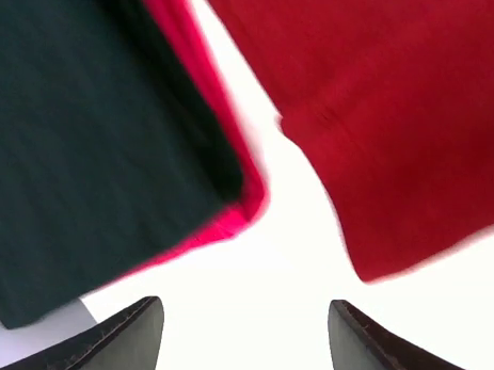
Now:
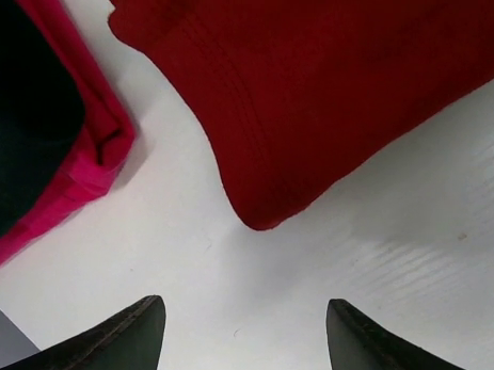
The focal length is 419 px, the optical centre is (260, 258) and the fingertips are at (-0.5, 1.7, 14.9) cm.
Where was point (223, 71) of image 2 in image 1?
[356, 162]
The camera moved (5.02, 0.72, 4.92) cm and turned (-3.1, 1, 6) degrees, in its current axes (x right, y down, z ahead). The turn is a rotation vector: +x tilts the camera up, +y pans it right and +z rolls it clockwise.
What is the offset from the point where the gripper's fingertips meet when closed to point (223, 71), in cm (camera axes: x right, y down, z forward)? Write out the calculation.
Same point in image 1: (356, 162)
Lens distortion: small
Without the rotation = (356, 162) rotated by (3.1, -1, -6) degrees = (338, 129)
Shift in x = 338 - 223 = 115 px
Pixels from centre = 338 - 260 = 78 px
Depth = (focal length * move right - pixels from centre * move ahead) / shift = (419 * 5.02 - 78 * 4.92) / 115 = (2103.38 - 383.76) / 115 = 1719.62 / 115 = 15.0 cm
Right of the camera = (x - centre x) * depth / focal length = (223 - 260) * 15.0 / 419 = -1.3 cm
Down from the camera = (y - centre y) * depth / focal length = (71 - 258) * 15.0 / 419 = -6.7 cm
From the fingertips = (right, down, depth) - fingertips = (-1.3, -6.7, 15.0) - (-0.5, 1.7, 14.9) = (-0.8, -8.4, 0.1) cm
If I closed now, would that point be between the fingertips? no
